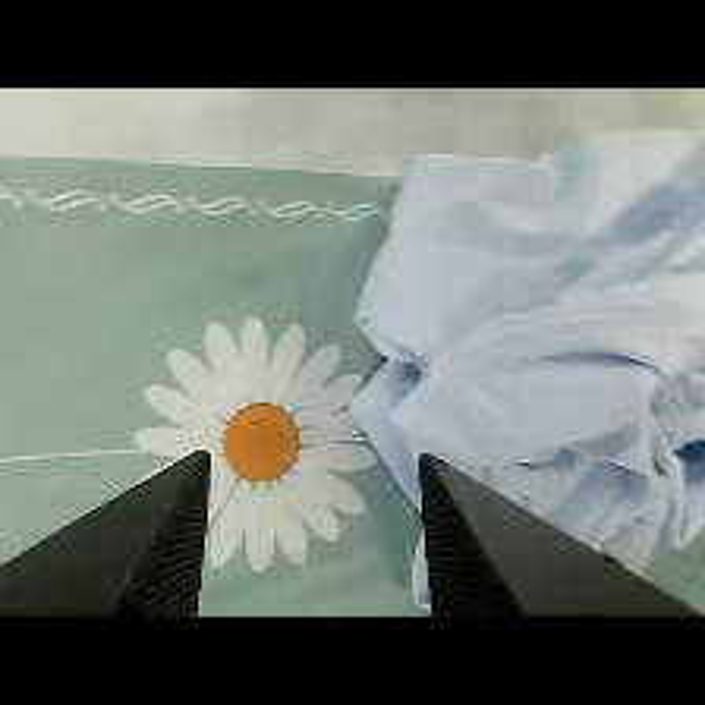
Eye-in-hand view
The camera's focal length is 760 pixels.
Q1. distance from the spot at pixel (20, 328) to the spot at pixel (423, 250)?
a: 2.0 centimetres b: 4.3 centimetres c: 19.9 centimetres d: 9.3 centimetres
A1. c

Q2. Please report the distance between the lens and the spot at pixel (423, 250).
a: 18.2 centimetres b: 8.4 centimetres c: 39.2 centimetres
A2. c

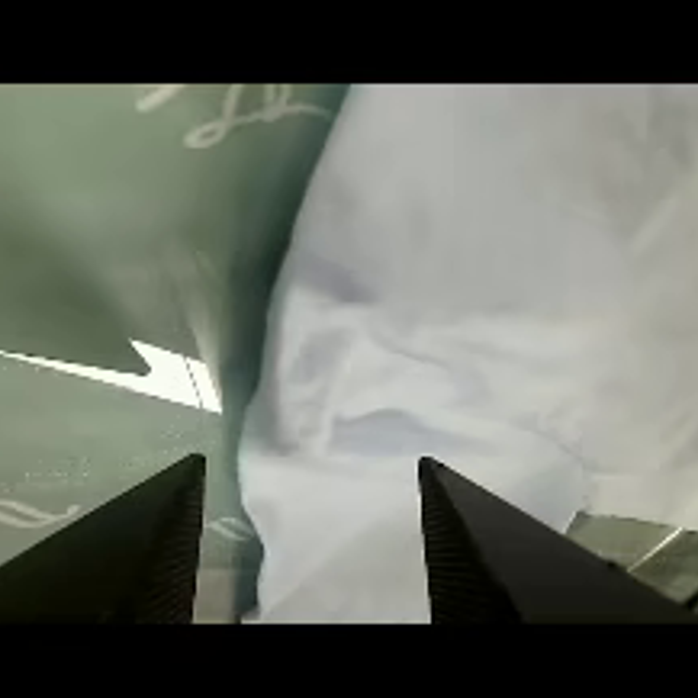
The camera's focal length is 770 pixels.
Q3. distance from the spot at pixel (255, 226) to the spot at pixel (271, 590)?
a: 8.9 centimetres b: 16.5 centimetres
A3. b

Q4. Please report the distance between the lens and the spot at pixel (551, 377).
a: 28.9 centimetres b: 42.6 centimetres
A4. a

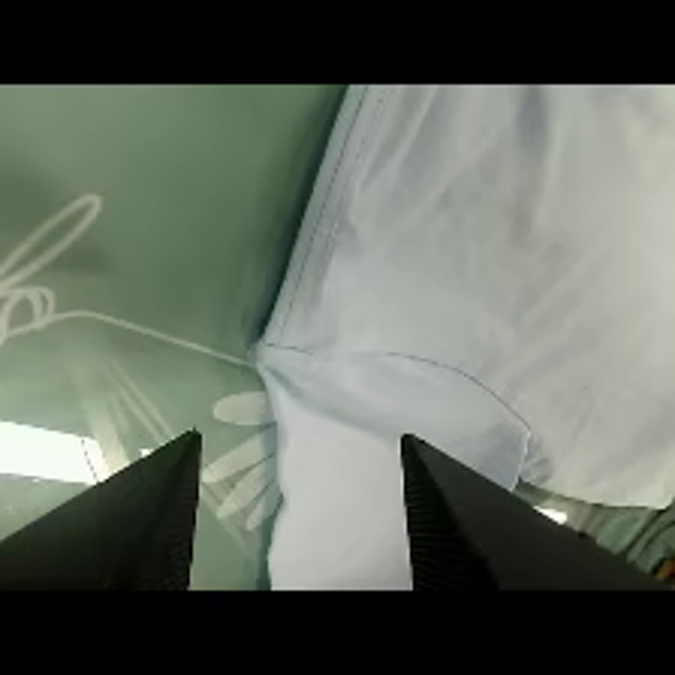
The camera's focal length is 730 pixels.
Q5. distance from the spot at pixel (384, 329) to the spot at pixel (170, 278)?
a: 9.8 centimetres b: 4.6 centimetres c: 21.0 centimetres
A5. a

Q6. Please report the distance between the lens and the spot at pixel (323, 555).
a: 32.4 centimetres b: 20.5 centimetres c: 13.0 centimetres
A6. a

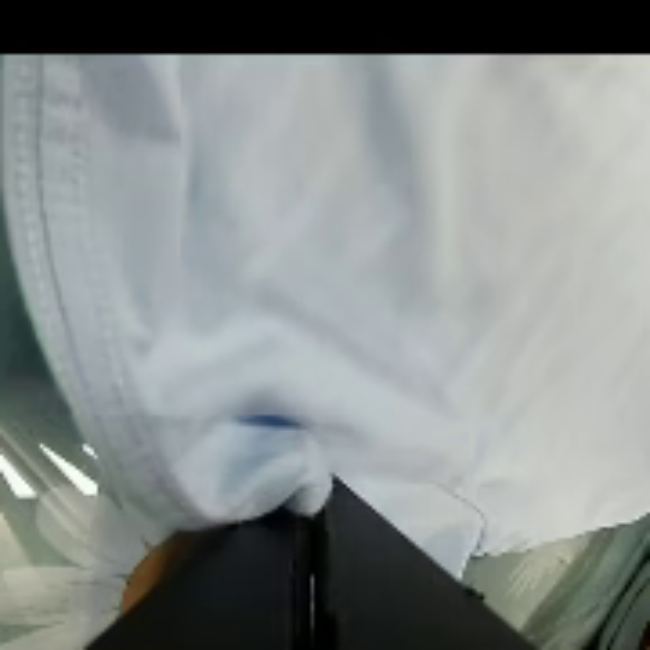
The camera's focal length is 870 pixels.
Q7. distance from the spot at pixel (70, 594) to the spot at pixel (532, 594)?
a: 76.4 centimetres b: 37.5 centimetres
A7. b

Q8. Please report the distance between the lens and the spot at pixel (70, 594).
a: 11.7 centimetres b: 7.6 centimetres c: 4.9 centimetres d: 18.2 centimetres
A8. d

